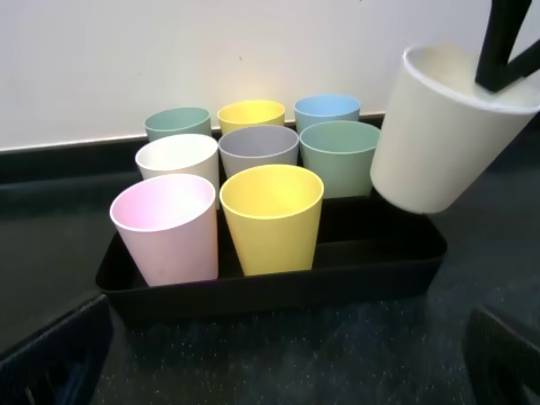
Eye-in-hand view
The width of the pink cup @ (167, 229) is 0.068 m.
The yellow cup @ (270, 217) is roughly 0.063 m across.
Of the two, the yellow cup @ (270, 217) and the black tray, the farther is the black tray.
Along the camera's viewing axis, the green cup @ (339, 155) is 0.319 m out.
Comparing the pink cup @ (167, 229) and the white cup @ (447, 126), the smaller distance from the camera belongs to the white cup.
